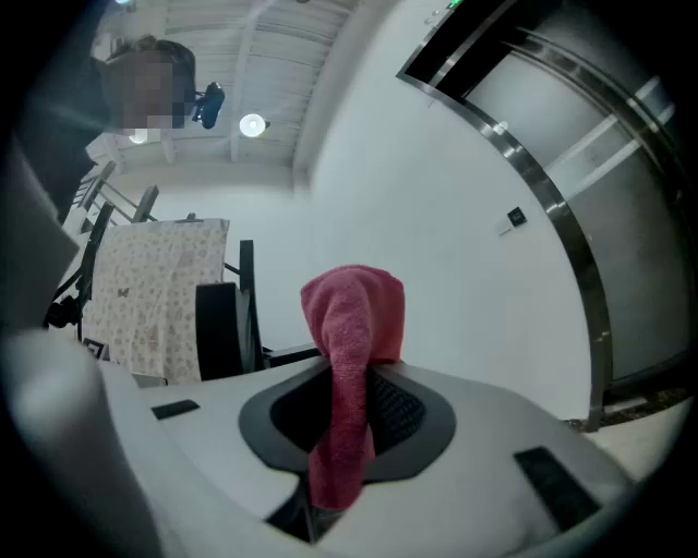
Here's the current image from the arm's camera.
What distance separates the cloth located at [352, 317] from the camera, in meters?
around 0.095 m
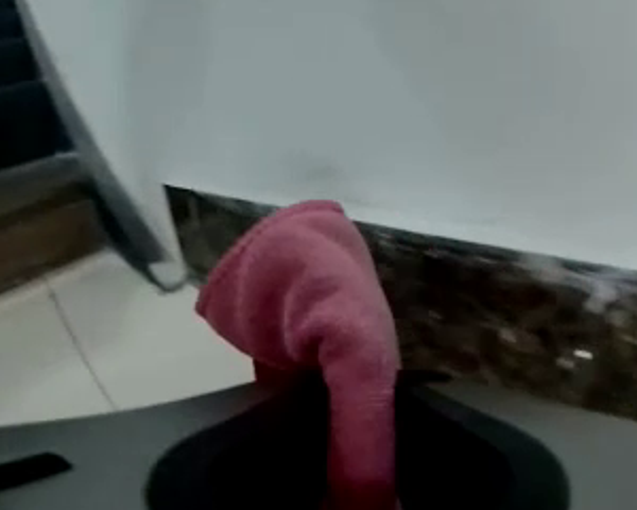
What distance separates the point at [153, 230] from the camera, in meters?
around 0.397 m
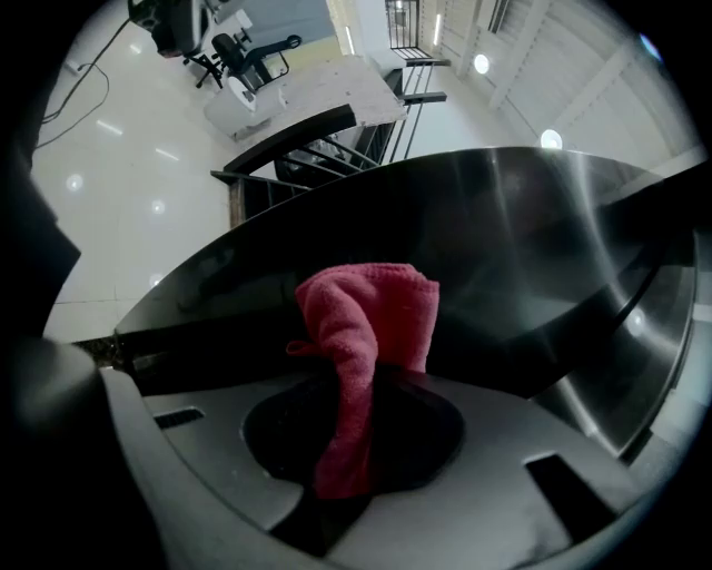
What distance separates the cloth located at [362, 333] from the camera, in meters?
around 0.098 m
